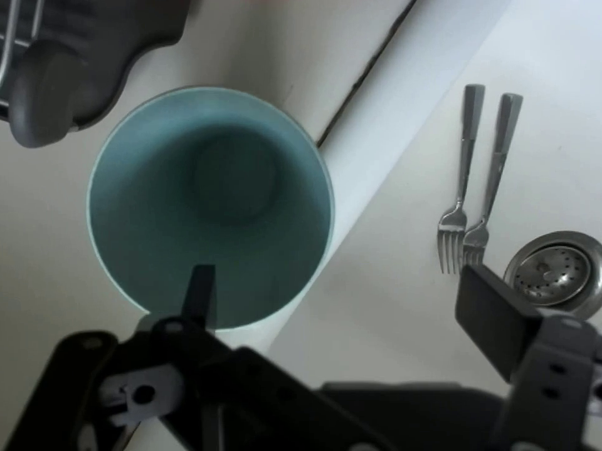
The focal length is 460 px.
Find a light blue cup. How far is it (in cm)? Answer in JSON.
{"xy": [224, 207], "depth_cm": 28.9}
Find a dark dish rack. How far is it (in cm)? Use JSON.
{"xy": [47, 94], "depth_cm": 16.2}
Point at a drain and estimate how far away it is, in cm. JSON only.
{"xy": [554, 273], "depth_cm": 50.1}
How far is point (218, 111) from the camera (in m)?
0.193
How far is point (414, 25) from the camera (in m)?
0.255
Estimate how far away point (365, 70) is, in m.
0.268
